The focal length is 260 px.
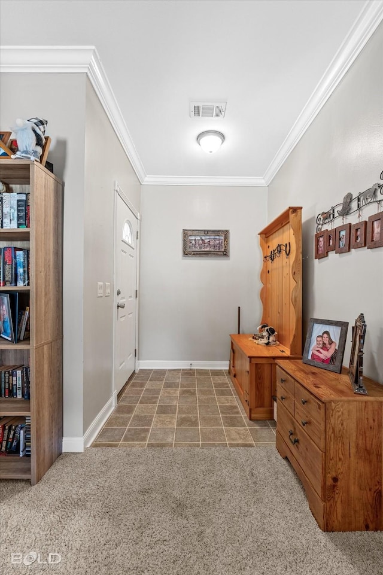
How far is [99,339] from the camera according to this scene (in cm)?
215

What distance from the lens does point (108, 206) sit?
2.34 m

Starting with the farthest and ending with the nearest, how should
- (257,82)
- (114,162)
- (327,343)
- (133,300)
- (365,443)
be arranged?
1. (133,300)
2. (114,162)
3. (257,82)
4. (327,343)
5. (365,443)

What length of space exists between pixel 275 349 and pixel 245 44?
7.80 feet

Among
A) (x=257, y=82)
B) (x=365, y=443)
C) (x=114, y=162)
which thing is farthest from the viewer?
(x=114, y=162)

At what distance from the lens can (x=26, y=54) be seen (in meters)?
1.77

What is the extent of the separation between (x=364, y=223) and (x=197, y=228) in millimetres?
2437

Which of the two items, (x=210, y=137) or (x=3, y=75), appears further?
(x=210, y=137)

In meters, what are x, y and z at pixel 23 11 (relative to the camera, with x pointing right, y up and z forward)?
(-0.97, 1.59, 1.52)

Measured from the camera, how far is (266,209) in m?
3.79

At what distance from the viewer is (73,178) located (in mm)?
1810

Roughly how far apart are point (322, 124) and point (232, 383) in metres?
2.77

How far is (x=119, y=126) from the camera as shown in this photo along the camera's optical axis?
2.49 m

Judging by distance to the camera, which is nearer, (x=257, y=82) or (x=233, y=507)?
(x=233, y=507)

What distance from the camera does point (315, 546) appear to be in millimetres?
1178

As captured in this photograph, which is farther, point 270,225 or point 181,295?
point 181,295

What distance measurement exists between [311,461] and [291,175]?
103 inches

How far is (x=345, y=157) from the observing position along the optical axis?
5.90 feet

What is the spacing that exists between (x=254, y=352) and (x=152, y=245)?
2111mm

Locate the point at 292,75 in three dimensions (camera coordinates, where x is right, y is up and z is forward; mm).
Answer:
(747, 1564, 1937)

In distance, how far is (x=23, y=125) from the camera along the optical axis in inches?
60.8

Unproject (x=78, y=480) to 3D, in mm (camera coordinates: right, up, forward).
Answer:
(-673, -1147, 1561)

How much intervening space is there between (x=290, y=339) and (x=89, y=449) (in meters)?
1.86
